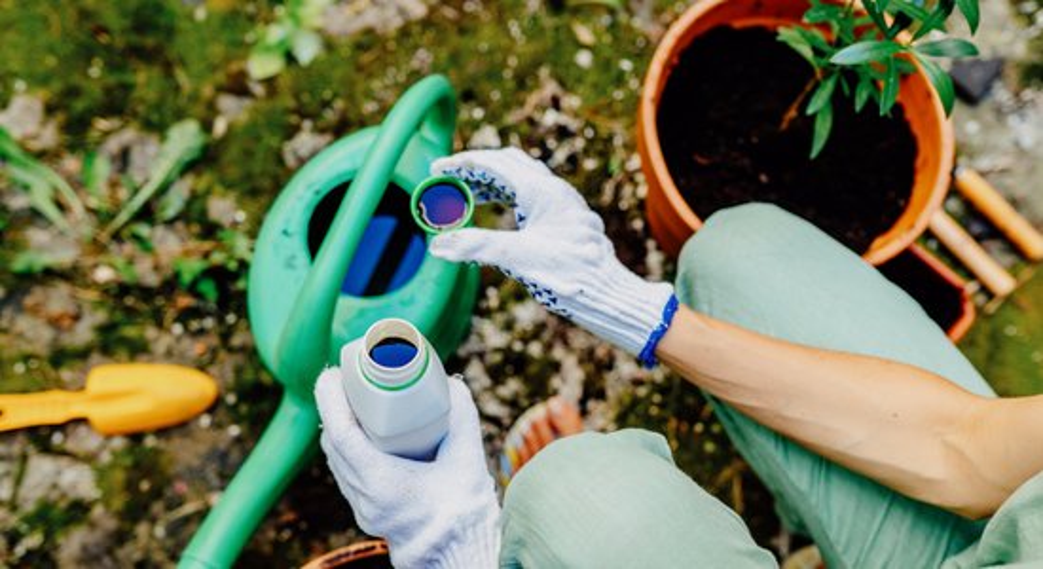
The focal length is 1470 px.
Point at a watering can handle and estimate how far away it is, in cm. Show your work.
Position in the image: (353, 220)
Endpoints: (281, 376), (437, 76)
Size in pixels = √((437 - 281)² + (376 - 76)²) = 338 px
Real size ≈ 23.4 cm
Distance from the camera = focal length · real size / size in pixels = 1470 · 23.4 / 338 = 101.8 cm
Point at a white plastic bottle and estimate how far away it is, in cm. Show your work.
Position in the image: (397, 389)
Endpoints: (374, 325), (423, 459)
Size in pixels = √((423 - 374)² + (459 - 325)²) = 143 px
Real size ≈ 9.4 cm
Distance from the camera = focal length · real size / size in pixels = 1470 · 9.4 / 143 = 96.6 cm
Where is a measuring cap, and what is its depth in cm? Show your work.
Position in the image: (442, 203)
Endpoints: (410, 209), (473, 198)
Size in pixels = √((473 - 410)² + (209 - 198)²) = 64 px
Real size ≈ 4.6 cm
Distance from the camera = focal length · real size / size in pixels = 1470 · 4.6 / 64 = 105.7 cm
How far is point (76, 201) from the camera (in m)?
1.363
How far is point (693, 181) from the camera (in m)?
1.246
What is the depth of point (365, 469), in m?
1.015
